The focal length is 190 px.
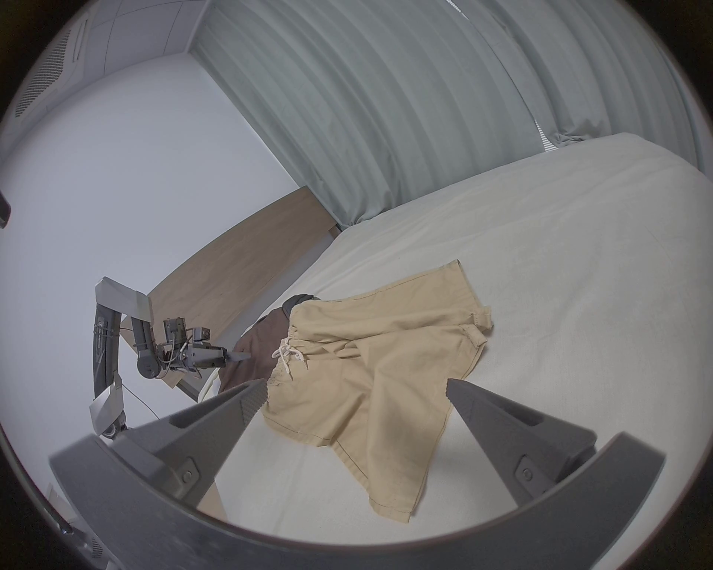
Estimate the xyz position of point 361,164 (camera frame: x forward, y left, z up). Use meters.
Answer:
(1.111, -0.035, 0.771)

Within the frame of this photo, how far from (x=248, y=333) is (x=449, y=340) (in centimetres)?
62.3

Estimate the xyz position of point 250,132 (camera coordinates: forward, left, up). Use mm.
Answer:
(1156, 834, 1212)

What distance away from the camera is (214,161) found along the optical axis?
0.96 m

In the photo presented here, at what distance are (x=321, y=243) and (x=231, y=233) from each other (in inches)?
25.22

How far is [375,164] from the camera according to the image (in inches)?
41.32

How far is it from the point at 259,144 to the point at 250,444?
178.9 cm

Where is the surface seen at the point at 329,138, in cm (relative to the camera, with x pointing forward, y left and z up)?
(105.2, 17.1, 95.0)

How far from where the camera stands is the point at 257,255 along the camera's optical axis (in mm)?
1044

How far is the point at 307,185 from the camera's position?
4.423ft

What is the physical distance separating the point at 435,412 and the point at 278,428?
0.913 ft

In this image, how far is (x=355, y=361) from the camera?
337mm

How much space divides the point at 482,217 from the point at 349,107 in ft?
3.33

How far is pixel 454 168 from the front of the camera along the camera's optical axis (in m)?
0.89

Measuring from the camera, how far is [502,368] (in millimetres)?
176

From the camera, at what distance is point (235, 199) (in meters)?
1.05

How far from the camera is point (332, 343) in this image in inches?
14.44

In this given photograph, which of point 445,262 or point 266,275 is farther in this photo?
point 266,275

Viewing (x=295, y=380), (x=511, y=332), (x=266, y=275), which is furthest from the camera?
(x=266, y=275)

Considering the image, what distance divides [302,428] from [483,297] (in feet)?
1.21

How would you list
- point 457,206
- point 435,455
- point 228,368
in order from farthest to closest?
point 457,206, point 228,368, point 435,455

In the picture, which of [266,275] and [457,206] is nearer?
[457,206]

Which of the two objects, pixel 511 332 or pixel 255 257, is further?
pixel 255 257
